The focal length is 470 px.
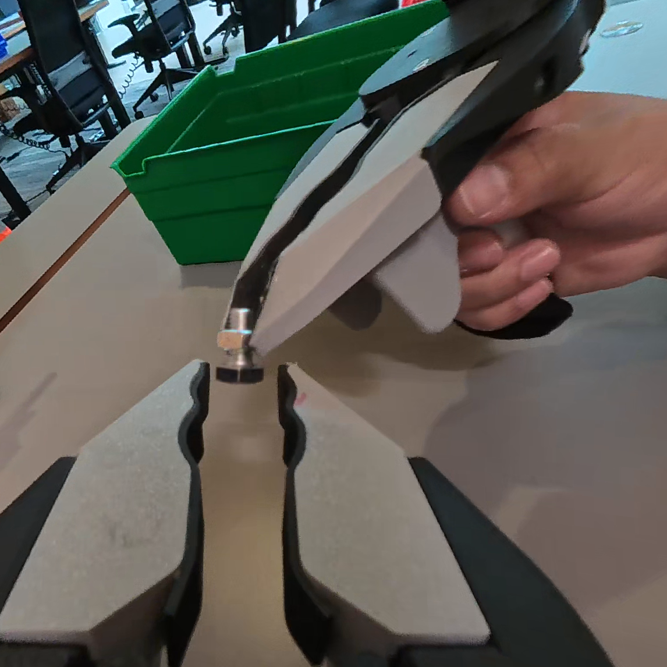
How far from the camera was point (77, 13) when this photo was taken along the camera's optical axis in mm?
2677

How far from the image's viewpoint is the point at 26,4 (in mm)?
2273

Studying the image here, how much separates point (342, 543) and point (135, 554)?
0.110 feet

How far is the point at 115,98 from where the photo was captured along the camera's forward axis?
3.135 meters

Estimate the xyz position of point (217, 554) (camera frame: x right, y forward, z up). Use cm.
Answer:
(-6.0, 21.7, -11.4)

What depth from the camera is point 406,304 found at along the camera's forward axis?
6.20 inches

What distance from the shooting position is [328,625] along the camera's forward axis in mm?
64

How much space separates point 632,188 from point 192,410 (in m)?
0.177

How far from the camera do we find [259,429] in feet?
0.905

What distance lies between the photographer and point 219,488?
0.814ft

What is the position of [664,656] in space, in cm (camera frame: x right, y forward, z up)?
(11.2, 17.1, -11.4)

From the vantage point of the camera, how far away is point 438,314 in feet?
0.549

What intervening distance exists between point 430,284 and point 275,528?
0.143 metres

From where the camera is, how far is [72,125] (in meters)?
2.641

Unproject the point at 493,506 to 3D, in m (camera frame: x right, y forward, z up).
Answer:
(0.069, 0.221, -0.081)

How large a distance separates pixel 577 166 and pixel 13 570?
19.4 cm
